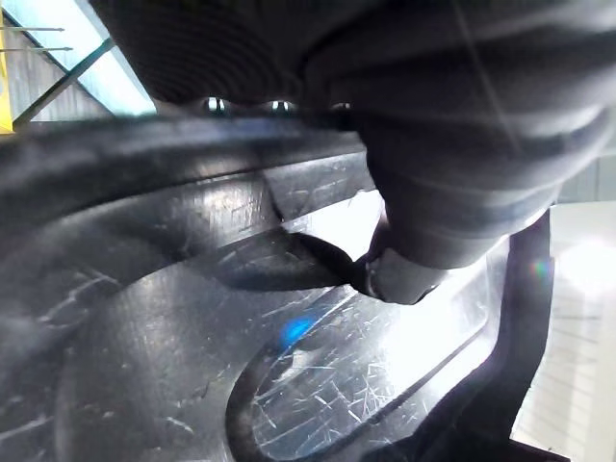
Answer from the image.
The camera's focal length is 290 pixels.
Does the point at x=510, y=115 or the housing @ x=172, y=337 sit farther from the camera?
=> the housing @ x=172, y=337
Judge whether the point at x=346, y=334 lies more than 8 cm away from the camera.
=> yes
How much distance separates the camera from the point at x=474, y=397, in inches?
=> 7.1 in
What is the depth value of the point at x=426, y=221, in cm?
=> 7.1 cm
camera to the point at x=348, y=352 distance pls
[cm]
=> 12.7 cm
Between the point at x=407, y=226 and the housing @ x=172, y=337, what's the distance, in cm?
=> 7.2 cm
